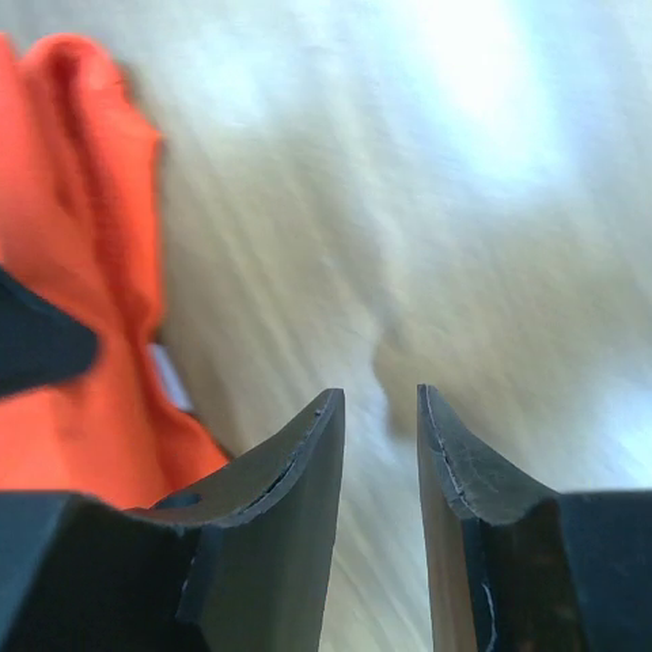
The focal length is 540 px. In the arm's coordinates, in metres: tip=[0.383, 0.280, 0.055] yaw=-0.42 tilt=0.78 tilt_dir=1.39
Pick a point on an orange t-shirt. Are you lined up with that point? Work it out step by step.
Orange t-shirt: at (42, 272)
Going straight down, the gripper lands at: (399, 379)
Offset right in the image ≈ -0.110 m
Offset up in the image ≈ 0.035 m
Image right, in the arm's axes = (cos(yaw), sin(yaw)) = (cos(-0.42), sin(-0.42)) = (0.913, -0.408)
Image up, in the arm's axes = (-sin(yaw), cos(yaw)) = (0.408, 0.913)
Move = offset right * image right + offset up * image up = -0.110 * (0.913, -0.408) + 0.035 * (0.408, 0.913) = (-0.086, 0.077) m
Goal = tip + move = (0.383, 0.280) + (-0.086, 0.077) = (0.297, 0.357) m
Distance to move = sqrt((-0.086)^2 + 0.077^2) = 0.115 m
Lined up (within 0.02 m)? 0.115 >= 0.02, so no
